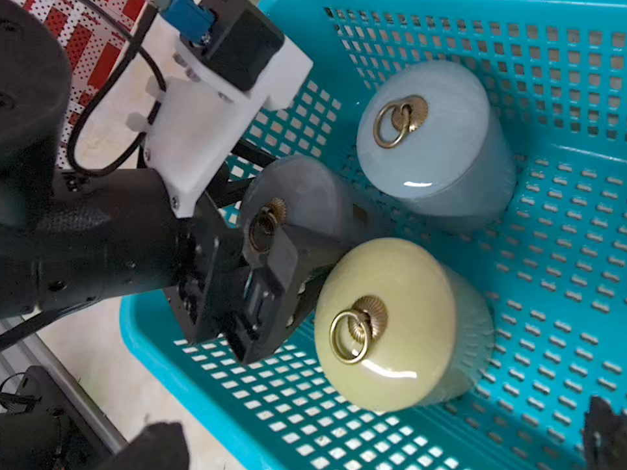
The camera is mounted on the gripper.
the spot at pixel 181,217 depth (from camera) (metres): 0.220
the spot at pixel 239,43 depth (from camera) (metres): 0.189
the spot at pixel 574,340 depth (from camera) (metres): 0.239
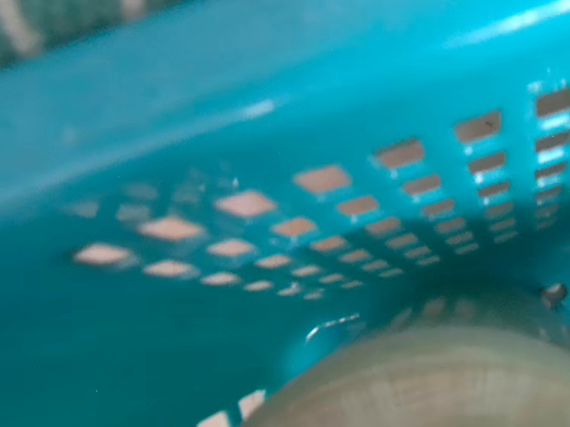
the spot at pixel 550,290 depth (from camera) (metres): 0.129
the spot at pixel 76,48 depth (from camera) (metres): 0.058
the spot at pixel 105,112 depth (from camera) (metres): 0.057
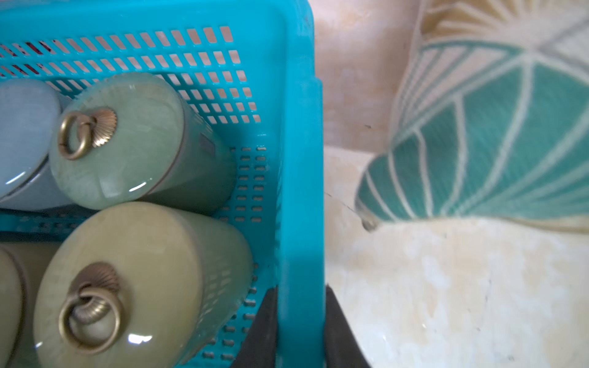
the spot at pixel 89,301 depth (from camera) (metres): 0.071
the spot at pixel 61,11 depth (from camera) (metres): 0.117
the spot at pixel 303,337 depth (from camera) (metres): 0.065
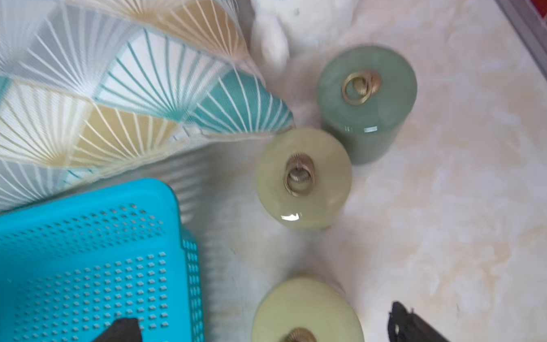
the spot at pixel 515,90 depth (from camera) (metres): 0.298
the spot at pixel 500,22 depth (from camera) (metres): 0.321
the spot at pixel 176,98 depth (from camera) (metres): 0.228
